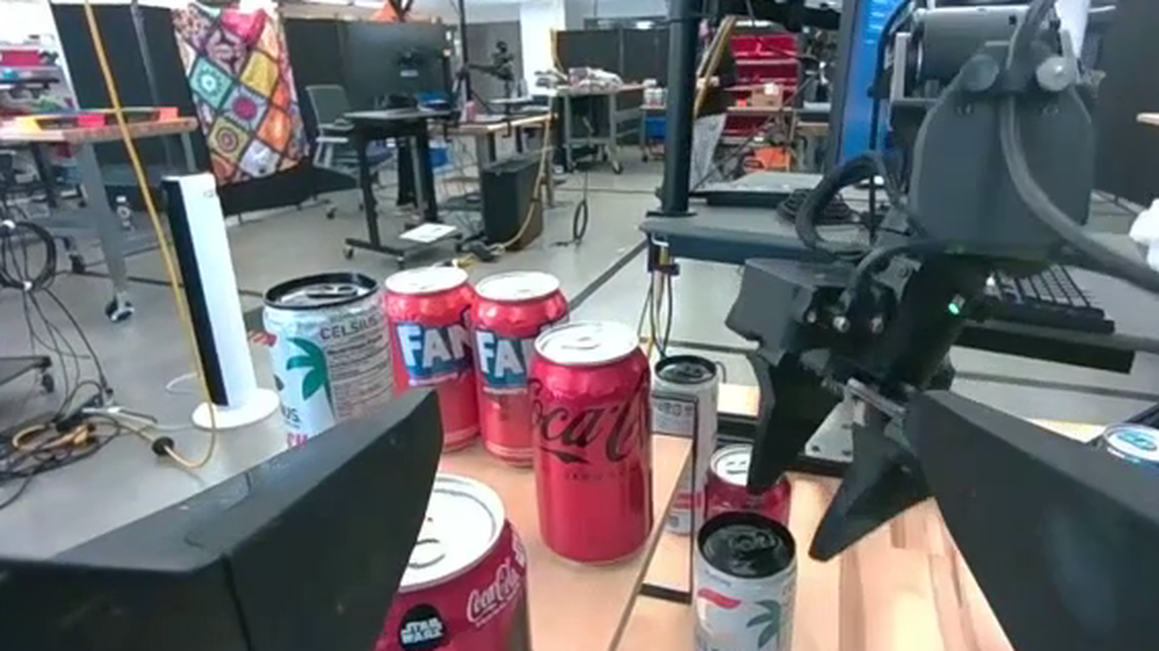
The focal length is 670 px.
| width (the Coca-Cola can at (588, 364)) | 59 millimeters |
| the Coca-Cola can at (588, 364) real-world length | 128 millimeters |
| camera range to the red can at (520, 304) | 419 millimeters |
